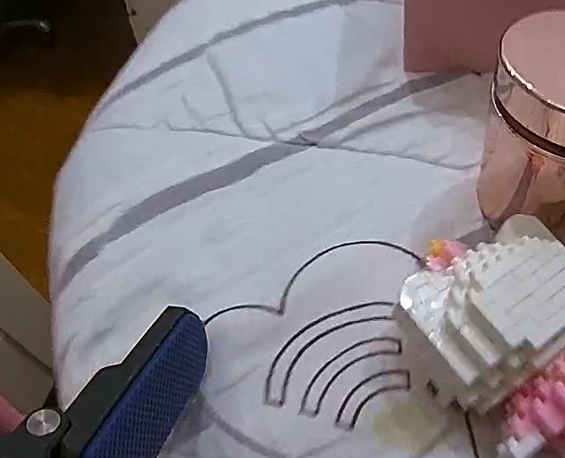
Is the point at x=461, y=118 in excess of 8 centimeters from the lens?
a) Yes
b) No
a
